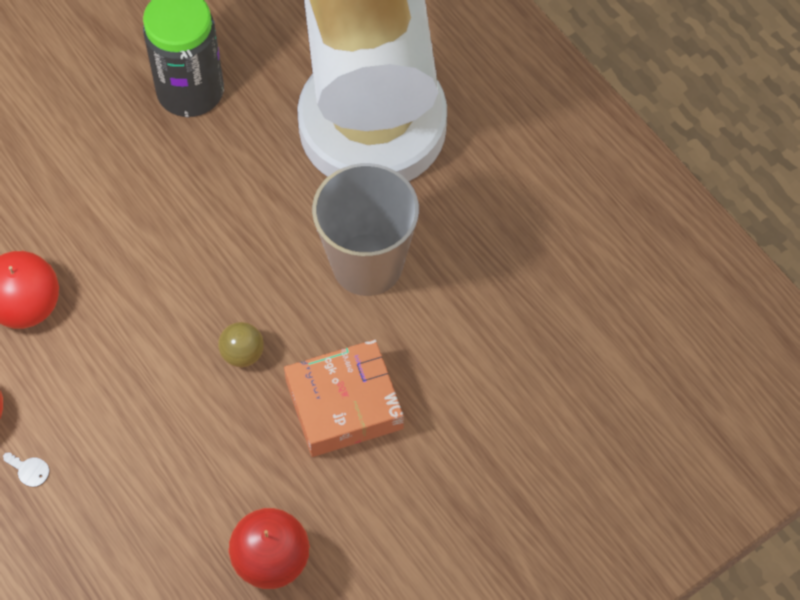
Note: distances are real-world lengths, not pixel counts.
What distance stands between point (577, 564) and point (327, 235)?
0.363 m

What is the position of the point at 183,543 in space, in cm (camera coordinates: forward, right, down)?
(163.4, -18.4, 20.6)

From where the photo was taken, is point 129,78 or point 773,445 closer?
point 773,445

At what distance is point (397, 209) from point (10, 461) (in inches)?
15.85

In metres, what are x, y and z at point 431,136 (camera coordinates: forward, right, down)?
(1.772, 0.029, -0.150)

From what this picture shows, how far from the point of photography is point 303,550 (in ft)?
5.197

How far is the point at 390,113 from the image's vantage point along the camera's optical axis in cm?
169.0

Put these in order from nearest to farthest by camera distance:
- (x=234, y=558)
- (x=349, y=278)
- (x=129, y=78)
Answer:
(x=234, y=558) < (x=349, y=278) < (x=129, y=78)

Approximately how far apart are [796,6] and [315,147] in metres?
1.381

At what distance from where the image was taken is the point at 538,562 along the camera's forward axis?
162.6 centimetres

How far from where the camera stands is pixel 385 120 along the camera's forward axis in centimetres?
170.0

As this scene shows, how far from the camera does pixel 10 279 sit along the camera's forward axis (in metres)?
1.675

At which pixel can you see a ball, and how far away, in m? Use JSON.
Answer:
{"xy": [241, 344], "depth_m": 1.675}

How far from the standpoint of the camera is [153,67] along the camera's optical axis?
69.42 inches

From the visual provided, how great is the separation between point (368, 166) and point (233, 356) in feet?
0.666

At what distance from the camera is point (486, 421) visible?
168.3cm

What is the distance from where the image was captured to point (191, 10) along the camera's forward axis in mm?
1726

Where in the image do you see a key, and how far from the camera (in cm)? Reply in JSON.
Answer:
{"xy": [29, 470], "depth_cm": 166.0}

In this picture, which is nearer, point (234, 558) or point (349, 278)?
point (234, 558)
